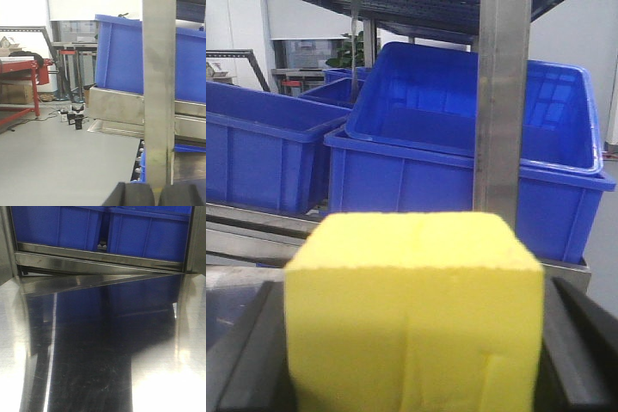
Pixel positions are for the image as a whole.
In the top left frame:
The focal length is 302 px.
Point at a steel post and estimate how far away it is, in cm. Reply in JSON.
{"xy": [159, 92], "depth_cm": 60.8}
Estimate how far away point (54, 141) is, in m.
2.661
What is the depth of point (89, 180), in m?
1.904
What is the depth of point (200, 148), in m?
0.680
